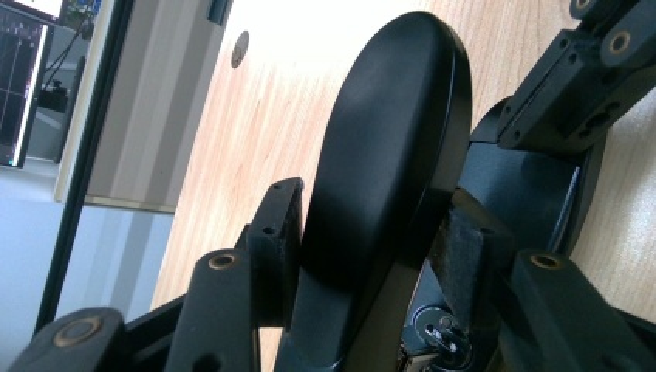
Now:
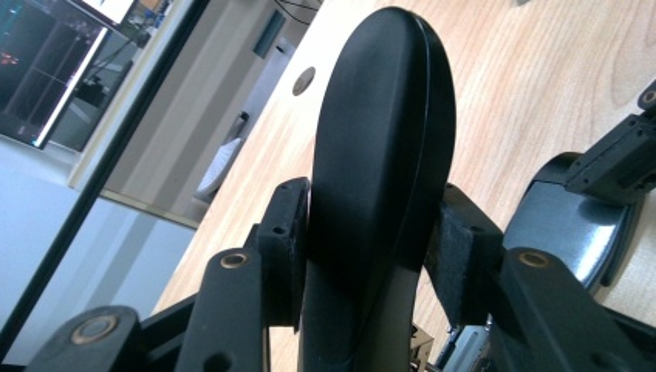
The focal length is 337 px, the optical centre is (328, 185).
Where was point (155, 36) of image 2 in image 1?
[98, 23]
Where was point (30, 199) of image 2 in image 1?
[20, 221]
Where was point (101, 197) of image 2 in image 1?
[90, 204]
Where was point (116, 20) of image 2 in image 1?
[55, 14]
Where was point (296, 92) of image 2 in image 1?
[235, 63]
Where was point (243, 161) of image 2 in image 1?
[198, 151]
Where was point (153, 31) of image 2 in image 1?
[95, 18]
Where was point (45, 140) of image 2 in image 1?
[21, 157]
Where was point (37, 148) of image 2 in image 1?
[16, 167]
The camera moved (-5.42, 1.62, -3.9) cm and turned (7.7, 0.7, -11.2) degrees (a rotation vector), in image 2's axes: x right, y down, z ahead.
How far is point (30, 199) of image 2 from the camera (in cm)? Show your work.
Same point in image 1: (20, 221)
Lens distortion: small
With the camera's turn undone = (20, 221) rotated by (-7.7, -0.7, 11.2) degrees = (3, 205)
Parallax in x = 3 − 30 = -27 px
Pixels from centre = 3 − 328 = -325 px
Depth = (focal length × move right − pixels from centre × move ahead) ÷ parallax = (337 × (-5.42) − (-325) × (-3.9)) ÷ (-27) = (-1826.54 − 1267.5) ÷ (-27) = -3094.04 ÷ (-27) = 114.6 cm
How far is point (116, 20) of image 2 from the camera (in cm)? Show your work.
Same point in image 1: (55, 14)
Lens distortion: small
With the camera's turn undone = (55, 14) rotated by (-7.7, -0.7, 11.2) degrees = (98, 20)
Parallax in x = 98 − 116 = -18 px
Pixels from centre = 98 − 328 = -230 px
Depth = (focal length × move right − pixels from centre × move ahead) ÷ parallax = (337 × (-5.42) − (-230) × (-3.9)) ÷ (-18) = (-1826.54 − 897) ÷ (-18) = -2723.54 ÷ (-18) = 151.3 cm
